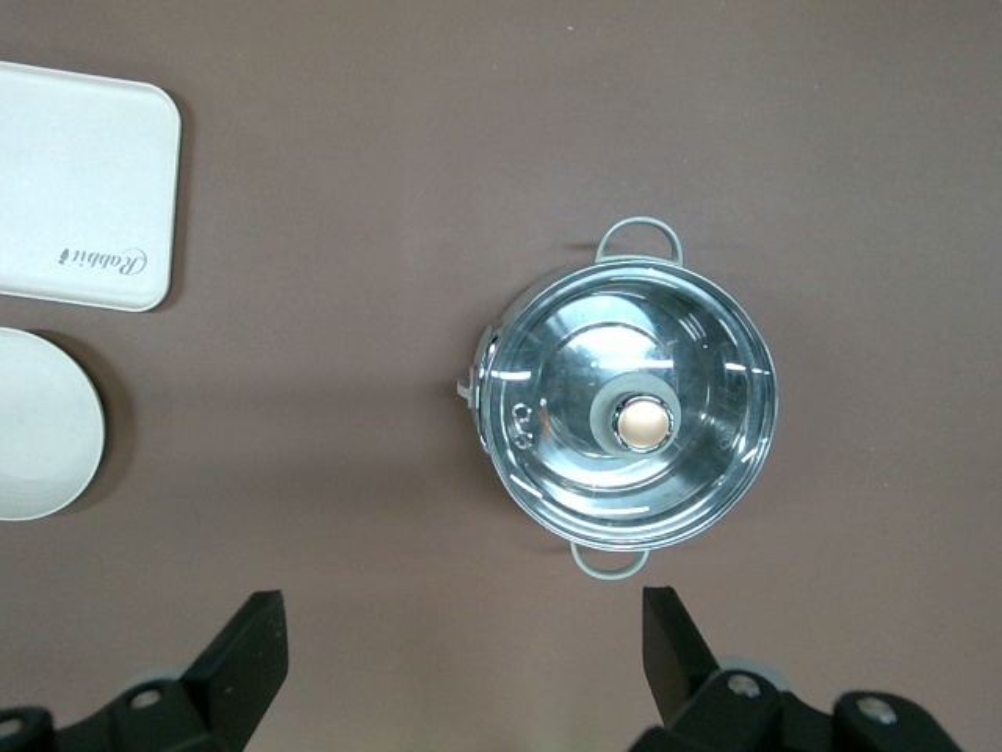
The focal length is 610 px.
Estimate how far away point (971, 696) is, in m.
0.671
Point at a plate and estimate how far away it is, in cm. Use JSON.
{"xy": [50, 403], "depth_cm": 61.6}
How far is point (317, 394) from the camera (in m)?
0.622
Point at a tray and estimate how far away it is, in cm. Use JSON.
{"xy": [88, 141], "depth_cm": 58.1}
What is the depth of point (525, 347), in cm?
53.6
